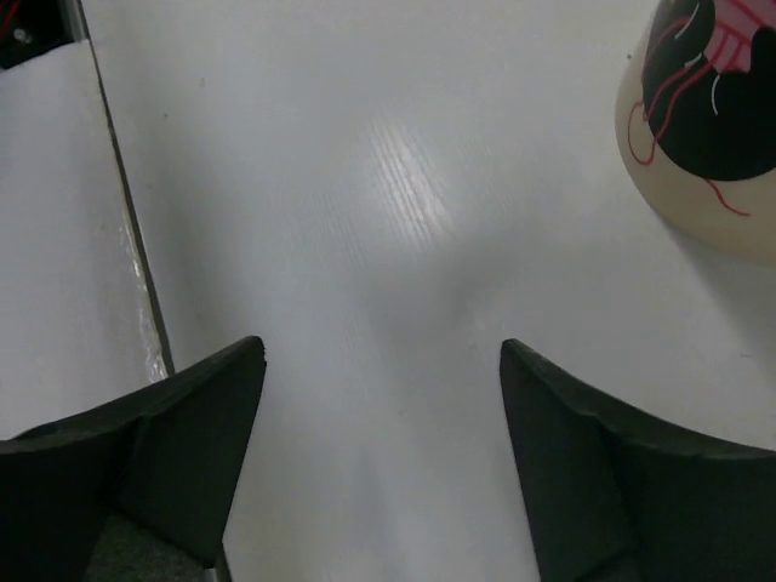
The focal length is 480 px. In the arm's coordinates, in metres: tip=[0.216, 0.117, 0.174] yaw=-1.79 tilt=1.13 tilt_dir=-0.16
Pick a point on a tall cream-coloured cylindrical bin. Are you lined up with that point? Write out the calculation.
Tall cream-coloured cylindrical bin: pixel (696, 100)
Spot straight below the gripper: (422, 381)
Offset right in the image ≈ 0.139 m
Offset up in the image ≈ 0.125 m
Image right, in the arm's axes = (cos(yaw), sin(yaw)) = (cos(-1.79), sin(-1.79)) = (-0.217, -0.976)
Image up, in the arm's axes = (-sin(yaw), cos(yaw)) = (0.976, -0.217)
Move = offset right * image right + offset up * image up = 0.139 * (-0.217, -0.976) + 0.125 * (0.976, -0.217) = (0.092, -0.163) m
Goal = tip + move = (0.216, 0.117) + (0.092, -0.163) = (0.308, -0.046) m
Length of the move = sqrt(0.092^2 + (-0.163)^2) = 0.187 m
Lined up (within 0.02 m)? 0.187 >= 0.02, so no
